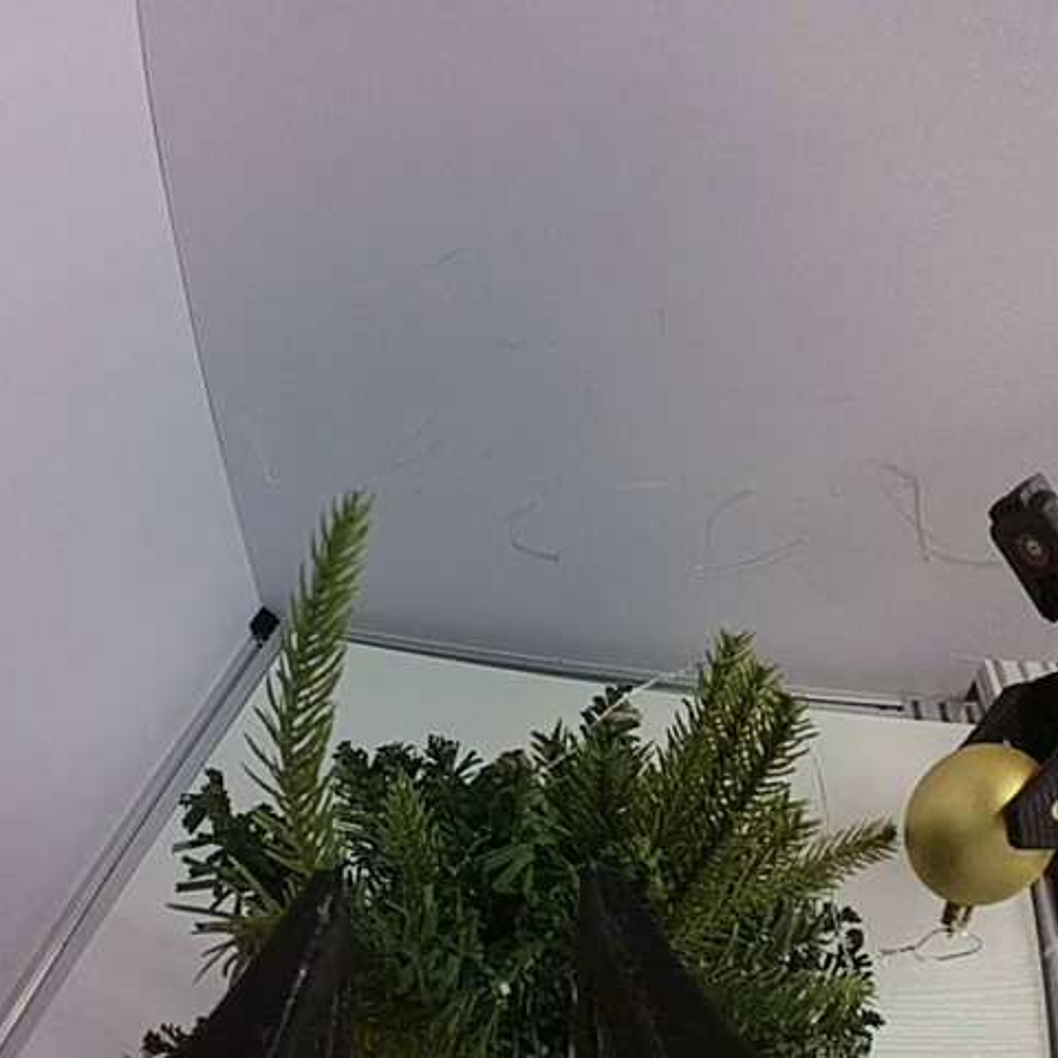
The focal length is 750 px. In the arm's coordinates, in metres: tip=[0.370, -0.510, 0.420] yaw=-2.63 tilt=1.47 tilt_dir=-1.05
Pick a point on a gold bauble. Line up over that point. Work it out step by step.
Gold bauble: pixel (964, 858)
Going straight down, the gripper lands at: (485, 1019)
Offset right in the picture ≈ 0.150 m
Offset up in the picture ≈ 0.052 m
Picture right, in the arm's axes = (cos(yaw), sin(yaw)) = (cos(-2.63), sin(-2.63)) = (-0.872, -0.490)
Picture up, in the arm's axes = (-sin(yaw), cos(yaw)) = (0.490, -0.872)
Move = offset right · picture right + offset up · picture up = 0.150 · (-0.872, -0.490) + 0.052 · (0.490, -0.872) = (-0.105, -0.119) m
Goal = tip + move = (0.370, -0.510) + (-0.105, -0.119) = (0.265, -0.629) m
Distance to move = √((-0.105)² + (-0.119)²) = 0.159 m
Already lined up (within 0.02 m)? 0.159 ≥ 0.02, so no
